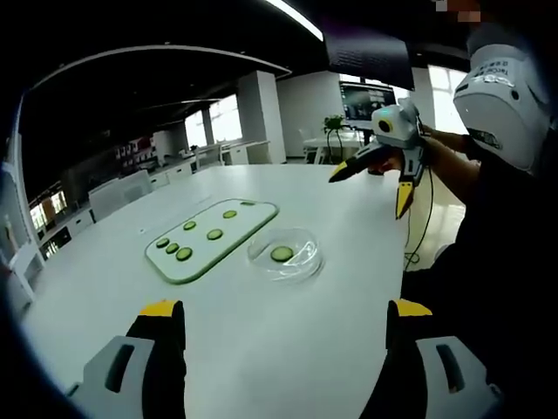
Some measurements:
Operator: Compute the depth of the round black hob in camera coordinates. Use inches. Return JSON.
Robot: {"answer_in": null}
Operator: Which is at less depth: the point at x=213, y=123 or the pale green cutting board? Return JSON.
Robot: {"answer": "pale green cutting board"}
